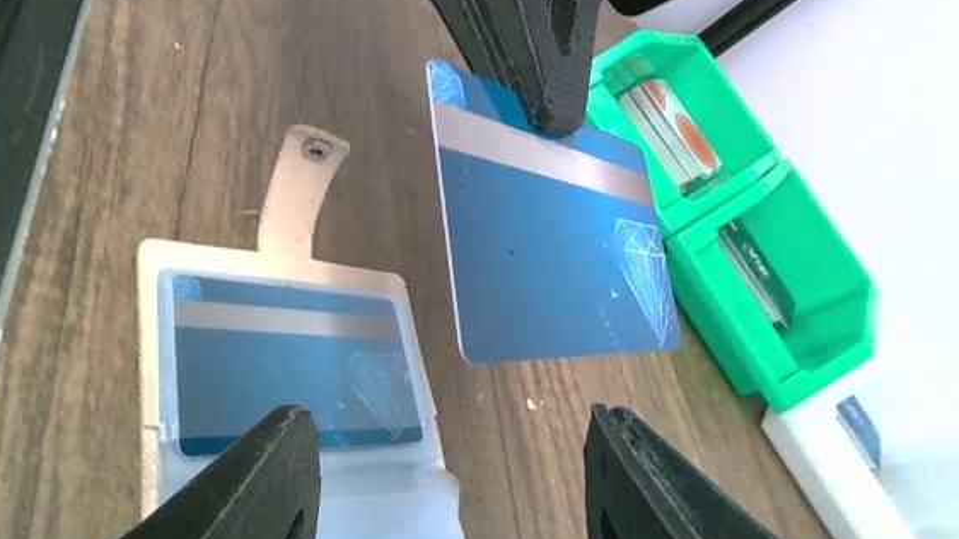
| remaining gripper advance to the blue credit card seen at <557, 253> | 4.3 centimetres. |
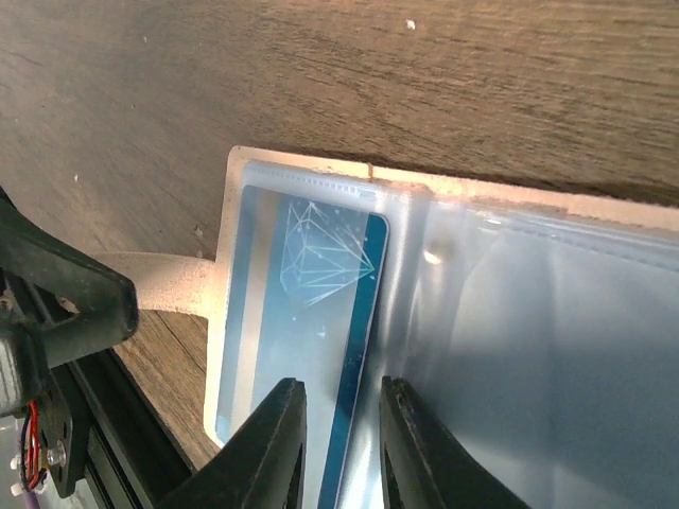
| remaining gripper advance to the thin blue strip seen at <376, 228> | 1.4 centimetres. |
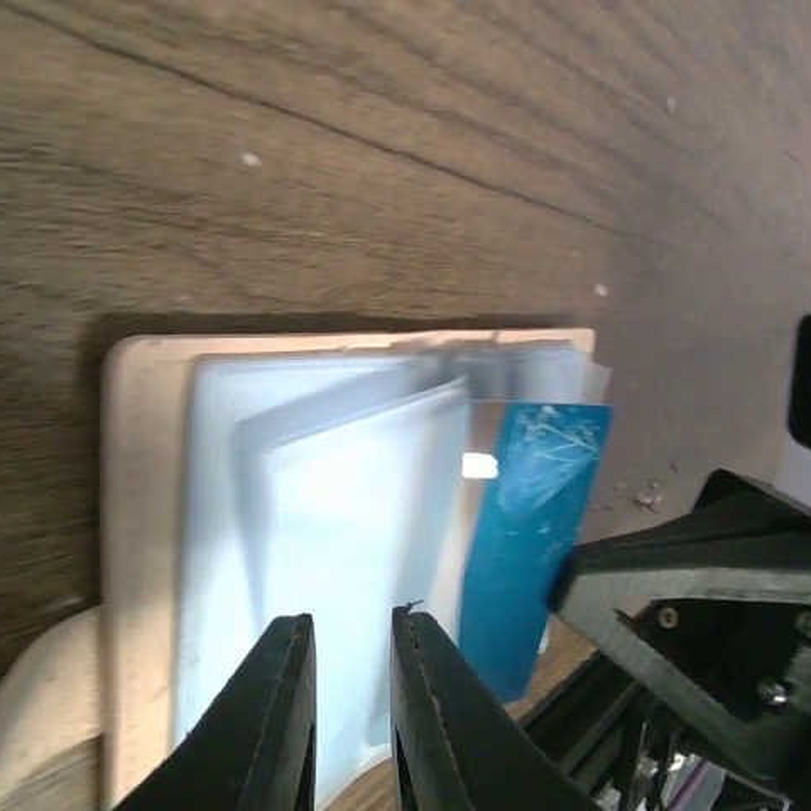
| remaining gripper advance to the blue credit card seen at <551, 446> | 6.7 centimetres. |
